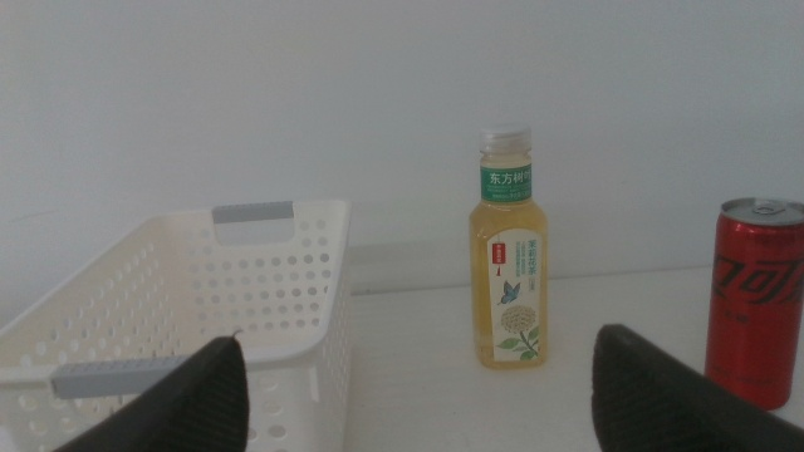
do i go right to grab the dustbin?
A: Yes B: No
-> B
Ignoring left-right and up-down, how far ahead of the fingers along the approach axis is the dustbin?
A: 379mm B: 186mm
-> A
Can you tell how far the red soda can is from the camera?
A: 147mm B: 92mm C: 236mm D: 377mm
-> D
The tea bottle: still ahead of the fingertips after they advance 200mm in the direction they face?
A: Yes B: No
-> A
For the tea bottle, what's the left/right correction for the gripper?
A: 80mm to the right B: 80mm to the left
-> A
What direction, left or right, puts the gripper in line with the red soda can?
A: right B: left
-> A
